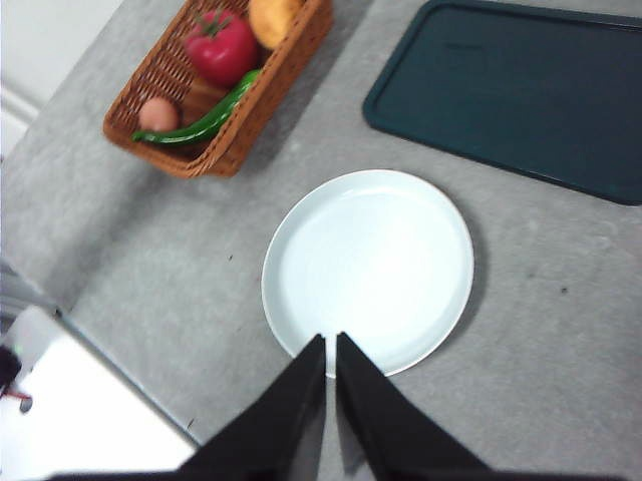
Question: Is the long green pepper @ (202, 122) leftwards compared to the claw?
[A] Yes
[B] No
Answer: A

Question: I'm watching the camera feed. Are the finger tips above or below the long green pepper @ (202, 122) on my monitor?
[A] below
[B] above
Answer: A

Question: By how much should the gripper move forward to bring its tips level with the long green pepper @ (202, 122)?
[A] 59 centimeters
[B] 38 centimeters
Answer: B

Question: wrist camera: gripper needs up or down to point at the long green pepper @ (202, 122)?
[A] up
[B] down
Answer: A

